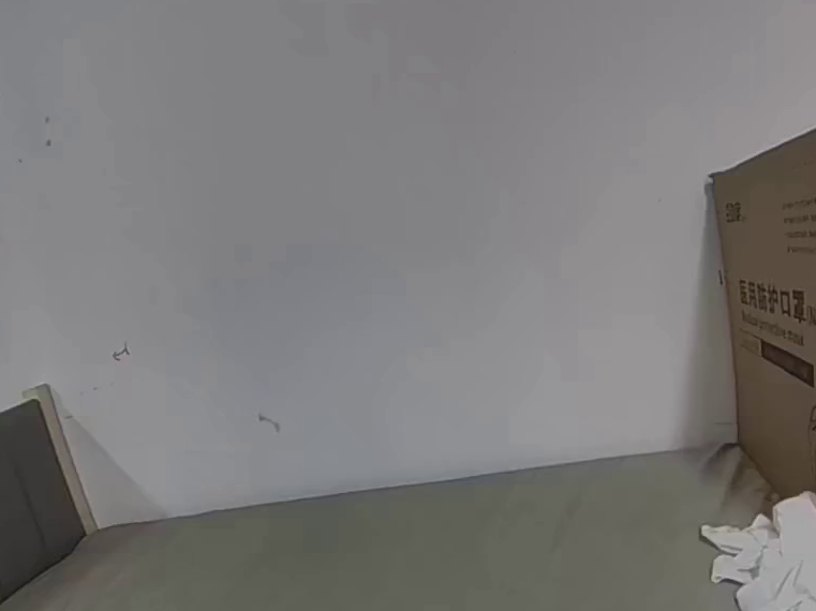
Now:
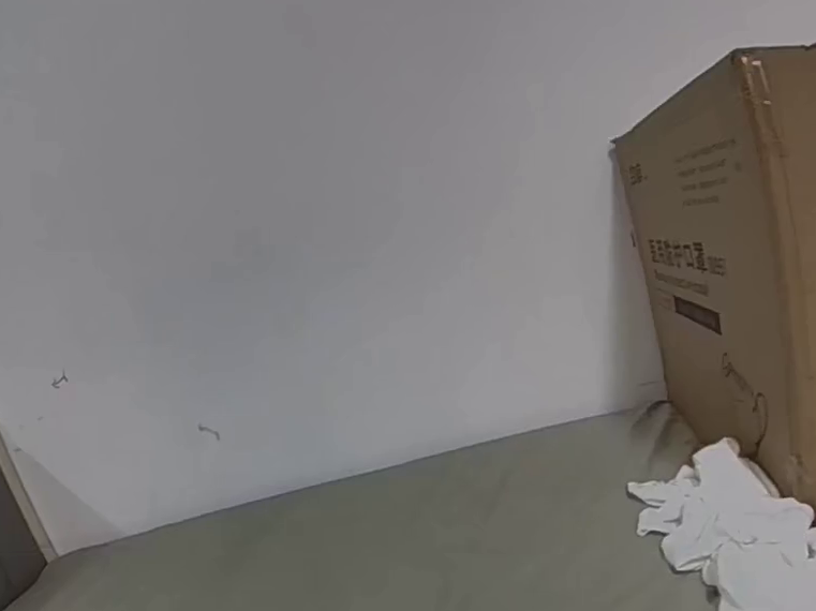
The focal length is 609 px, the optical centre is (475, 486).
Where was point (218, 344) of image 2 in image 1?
[288, 335]
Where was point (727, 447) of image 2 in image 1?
[808, 501]
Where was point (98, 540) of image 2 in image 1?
[141, 518]
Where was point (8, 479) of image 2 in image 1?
[55, 445]
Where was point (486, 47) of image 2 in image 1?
[592, 67]
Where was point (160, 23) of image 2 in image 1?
[261, 3]
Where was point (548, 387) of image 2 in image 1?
[620, 417]
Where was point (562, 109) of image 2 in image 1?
[663, 138]
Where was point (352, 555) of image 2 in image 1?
[411, 568]
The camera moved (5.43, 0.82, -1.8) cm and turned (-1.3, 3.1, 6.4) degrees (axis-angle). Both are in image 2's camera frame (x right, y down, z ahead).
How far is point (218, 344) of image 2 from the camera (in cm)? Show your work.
Match in image 1: (288, 335)
Lens distortion: too large to triangulate
Depth ≈ 113.7 cm
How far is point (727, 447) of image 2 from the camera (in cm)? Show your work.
Match in image 1: (808, 501)
Lens distortion: too large to triangulate
Depth ≈ 68.6 cm
